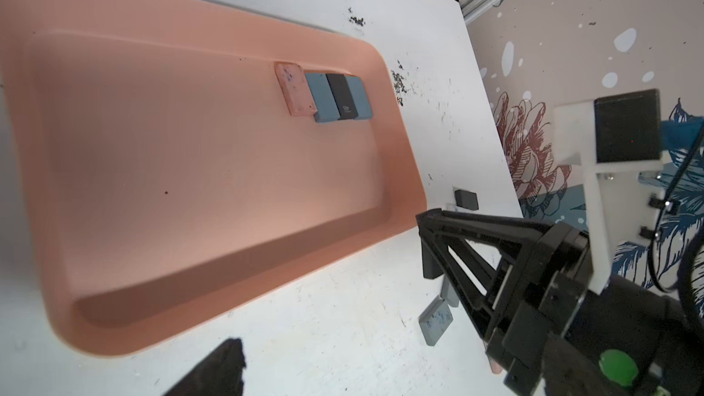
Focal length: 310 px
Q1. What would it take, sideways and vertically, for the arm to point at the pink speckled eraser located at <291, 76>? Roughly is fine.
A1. left 90mm; up 39mm

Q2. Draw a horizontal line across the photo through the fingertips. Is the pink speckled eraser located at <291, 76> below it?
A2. no

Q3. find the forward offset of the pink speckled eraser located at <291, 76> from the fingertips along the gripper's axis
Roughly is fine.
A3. 224mm

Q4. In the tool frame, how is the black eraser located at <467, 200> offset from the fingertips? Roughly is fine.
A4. right 112mm; down 142mm; forward 324mm

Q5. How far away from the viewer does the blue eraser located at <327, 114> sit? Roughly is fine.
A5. 296mm

